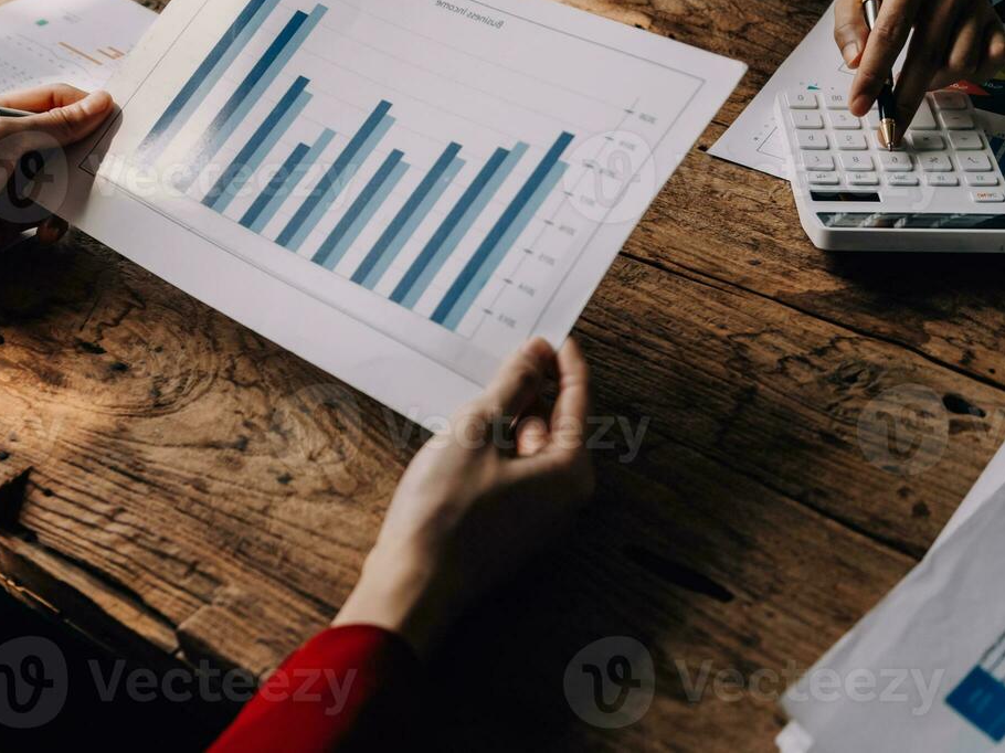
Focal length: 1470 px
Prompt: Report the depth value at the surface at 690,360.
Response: Maybe 70.2 cm.

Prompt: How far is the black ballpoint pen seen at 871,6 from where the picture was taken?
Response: Its depth is about 82.8 cm.

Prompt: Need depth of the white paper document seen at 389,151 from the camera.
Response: Estimated at 73.0 cm.

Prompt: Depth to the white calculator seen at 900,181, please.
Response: 75.3 cm or so.

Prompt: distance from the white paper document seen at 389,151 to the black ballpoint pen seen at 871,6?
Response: roughly 30.1 cm

